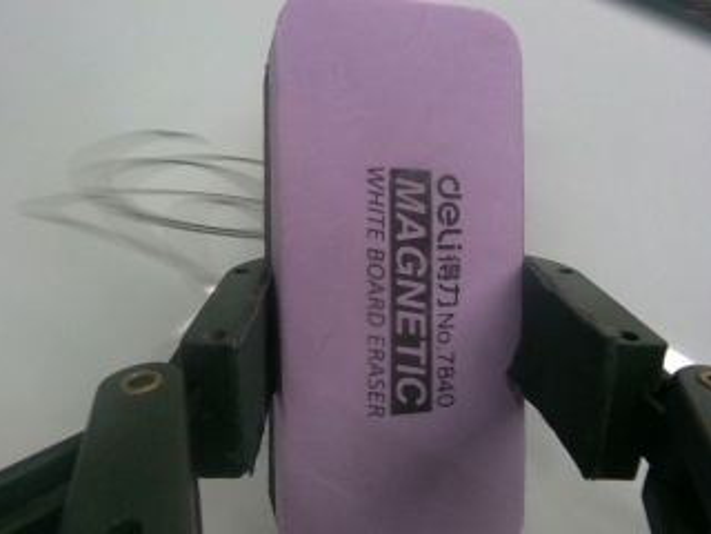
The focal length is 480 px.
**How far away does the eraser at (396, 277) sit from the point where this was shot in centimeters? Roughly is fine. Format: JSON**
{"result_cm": 9}

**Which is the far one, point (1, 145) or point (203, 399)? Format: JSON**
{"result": "point (1, 145)"}

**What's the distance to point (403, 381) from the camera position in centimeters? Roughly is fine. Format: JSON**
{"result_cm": 9}

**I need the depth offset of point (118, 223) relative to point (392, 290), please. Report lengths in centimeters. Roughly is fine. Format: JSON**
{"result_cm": 7}

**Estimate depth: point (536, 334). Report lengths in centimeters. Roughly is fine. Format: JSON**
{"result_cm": 9}

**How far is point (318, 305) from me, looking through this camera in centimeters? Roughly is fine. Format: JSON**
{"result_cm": 8}

